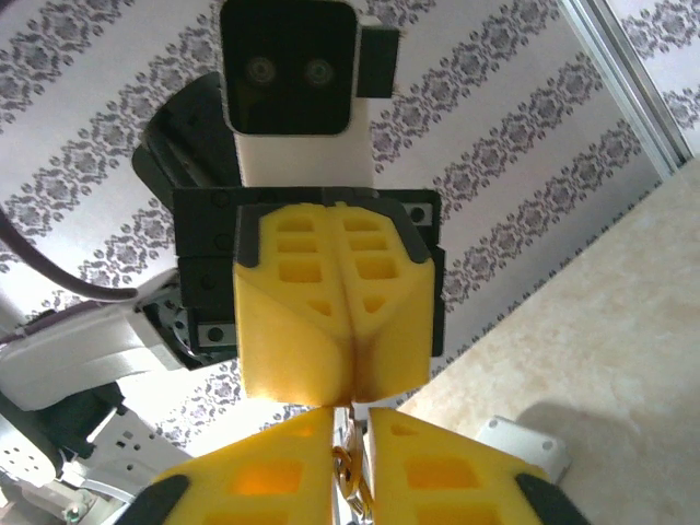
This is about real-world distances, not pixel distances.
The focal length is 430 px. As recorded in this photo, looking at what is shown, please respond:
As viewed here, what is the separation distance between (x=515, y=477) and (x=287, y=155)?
0.413 ft

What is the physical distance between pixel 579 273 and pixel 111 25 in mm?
768

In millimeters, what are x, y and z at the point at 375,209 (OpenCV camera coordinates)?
(8, -18, 135)

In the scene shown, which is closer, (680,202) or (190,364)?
(190,364)

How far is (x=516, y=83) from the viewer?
683mm

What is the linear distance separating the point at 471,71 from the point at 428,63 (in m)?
0.072

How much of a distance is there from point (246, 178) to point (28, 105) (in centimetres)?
64.3

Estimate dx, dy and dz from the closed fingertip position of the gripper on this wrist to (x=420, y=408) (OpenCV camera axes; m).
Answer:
(0.109, 0.185, 0.578)

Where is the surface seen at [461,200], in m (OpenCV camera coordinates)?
(0.185, -0.111, 0.718)

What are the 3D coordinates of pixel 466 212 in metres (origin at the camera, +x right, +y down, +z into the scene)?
(0.195, -0.091, 0.724)

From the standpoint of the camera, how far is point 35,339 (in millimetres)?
324

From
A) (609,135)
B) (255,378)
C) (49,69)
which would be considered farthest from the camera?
(609,135)

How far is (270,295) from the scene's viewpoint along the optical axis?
0.097m

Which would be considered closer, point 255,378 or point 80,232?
point 255,378

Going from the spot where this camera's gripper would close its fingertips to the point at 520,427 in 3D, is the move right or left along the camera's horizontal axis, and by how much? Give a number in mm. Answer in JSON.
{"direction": "right", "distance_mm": 189}

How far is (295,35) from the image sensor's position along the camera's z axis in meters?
0.131

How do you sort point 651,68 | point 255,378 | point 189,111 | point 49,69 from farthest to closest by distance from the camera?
point 651,68 > point 49,69 > point 189,111 > point 255,378

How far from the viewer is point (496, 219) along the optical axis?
28.85 inches

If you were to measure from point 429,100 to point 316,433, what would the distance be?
67.7cm

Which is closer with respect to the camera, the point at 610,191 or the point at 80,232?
the point at 80,232

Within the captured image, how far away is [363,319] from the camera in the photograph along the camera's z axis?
0.091 metres

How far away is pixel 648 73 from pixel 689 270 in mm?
346

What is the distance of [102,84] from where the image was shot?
611 millimetres

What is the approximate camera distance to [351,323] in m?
0.090

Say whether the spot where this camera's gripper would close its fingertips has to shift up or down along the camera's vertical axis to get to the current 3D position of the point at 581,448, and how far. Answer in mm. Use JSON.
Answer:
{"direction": "down", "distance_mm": 151}

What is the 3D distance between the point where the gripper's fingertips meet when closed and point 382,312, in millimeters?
26

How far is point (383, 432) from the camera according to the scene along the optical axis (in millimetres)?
78
